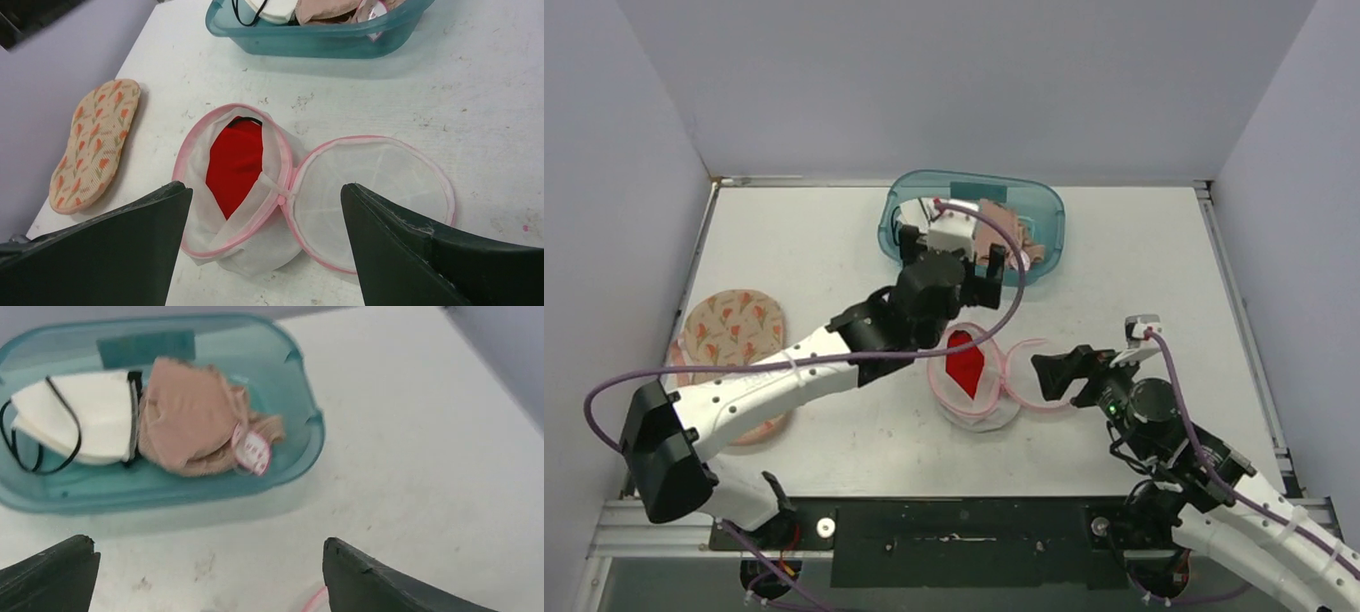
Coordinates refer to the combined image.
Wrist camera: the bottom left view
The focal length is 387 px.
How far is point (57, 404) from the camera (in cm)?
44.0
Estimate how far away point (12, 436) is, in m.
0.420
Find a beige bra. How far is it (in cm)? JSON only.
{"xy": [192, 415], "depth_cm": 45.3}
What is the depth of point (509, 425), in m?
0.542
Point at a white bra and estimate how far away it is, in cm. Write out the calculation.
Pixel: (86, 415)
Opposite edges: (14, 417), (136, 417)
Span in pixels = 136 − 14 = 122 px
True span ≈ 13.3 cm
Distance from the camera = focal length × true span ÷ span in pixels = 387 × 13.3 ÷ 122 = 42.2 cm
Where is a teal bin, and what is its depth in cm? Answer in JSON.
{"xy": [23, 495], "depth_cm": 37.2}
